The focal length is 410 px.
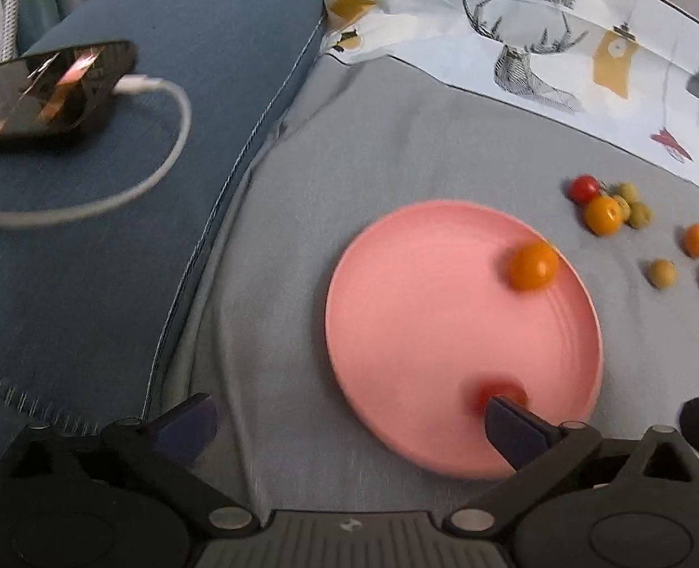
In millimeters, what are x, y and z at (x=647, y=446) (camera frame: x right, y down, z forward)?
(70, 38, 73)

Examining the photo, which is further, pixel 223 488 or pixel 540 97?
pixel 540 97

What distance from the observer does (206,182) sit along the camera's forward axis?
0.256 meters

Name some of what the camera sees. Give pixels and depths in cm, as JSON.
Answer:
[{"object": "blue cushion", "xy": [171, 39], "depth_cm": 21.3}]

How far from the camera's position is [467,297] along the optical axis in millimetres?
289

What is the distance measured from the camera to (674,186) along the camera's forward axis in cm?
37.8

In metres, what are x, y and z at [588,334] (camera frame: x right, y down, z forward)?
(0.174, 0.035, 0.262)

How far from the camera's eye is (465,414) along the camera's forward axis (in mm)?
246

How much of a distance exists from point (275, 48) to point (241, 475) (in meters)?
0.334

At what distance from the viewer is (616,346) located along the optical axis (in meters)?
0.279

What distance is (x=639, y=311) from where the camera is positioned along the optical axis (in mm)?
296

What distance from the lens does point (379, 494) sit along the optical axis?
0.224 metres

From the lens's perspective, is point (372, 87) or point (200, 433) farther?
point (372, 87)

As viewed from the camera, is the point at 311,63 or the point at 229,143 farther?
the point at 311,63

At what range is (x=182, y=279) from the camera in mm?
244

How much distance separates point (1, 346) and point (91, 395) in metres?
0.052

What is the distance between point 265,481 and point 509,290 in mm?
215

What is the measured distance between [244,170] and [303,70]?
16.9 centimetres
